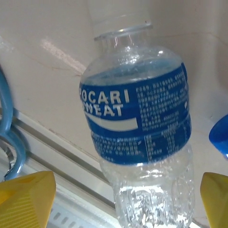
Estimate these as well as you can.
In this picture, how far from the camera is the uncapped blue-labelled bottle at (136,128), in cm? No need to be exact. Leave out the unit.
9
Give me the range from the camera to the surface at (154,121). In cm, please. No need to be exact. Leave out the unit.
9
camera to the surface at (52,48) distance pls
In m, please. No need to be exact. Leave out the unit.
0.15
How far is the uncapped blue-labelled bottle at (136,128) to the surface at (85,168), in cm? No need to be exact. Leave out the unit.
12
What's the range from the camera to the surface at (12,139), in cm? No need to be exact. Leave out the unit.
19
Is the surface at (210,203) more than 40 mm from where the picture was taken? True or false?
true
